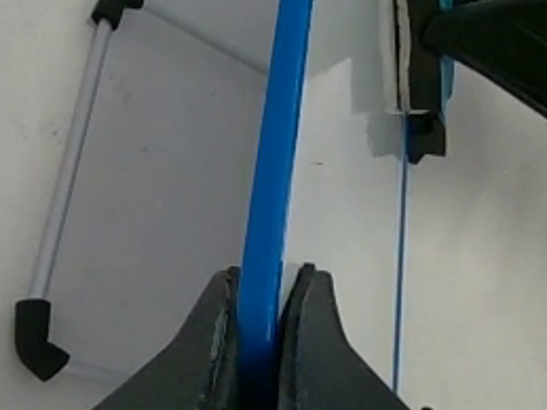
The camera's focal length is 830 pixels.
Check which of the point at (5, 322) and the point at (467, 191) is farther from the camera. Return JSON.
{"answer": "point at (467, 191)"}
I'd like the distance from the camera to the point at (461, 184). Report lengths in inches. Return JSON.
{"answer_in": 16.7}
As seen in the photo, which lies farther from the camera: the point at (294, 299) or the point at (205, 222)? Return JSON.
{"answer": "point at (205, 222)"}
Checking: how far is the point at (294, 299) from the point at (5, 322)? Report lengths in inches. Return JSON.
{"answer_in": 6.3}
